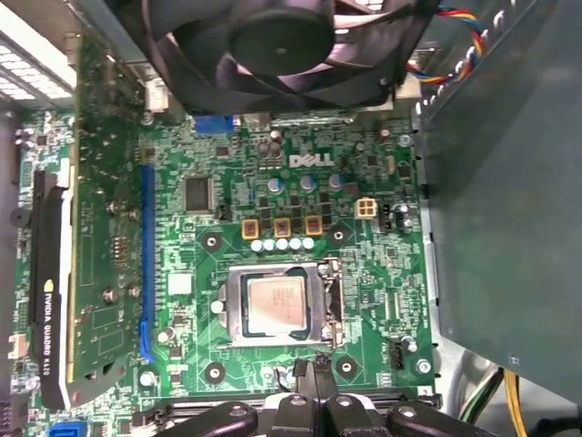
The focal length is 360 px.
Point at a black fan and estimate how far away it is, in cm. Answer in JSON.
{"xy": [269, 52], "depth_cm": 12.4}
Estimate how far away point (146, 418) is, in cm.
18.5
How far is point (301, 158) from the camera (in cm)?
21.9
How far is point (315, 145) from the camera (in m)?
0.220
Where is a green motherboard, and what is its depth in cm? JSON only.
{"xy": [287, 257], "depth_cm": 21.1}
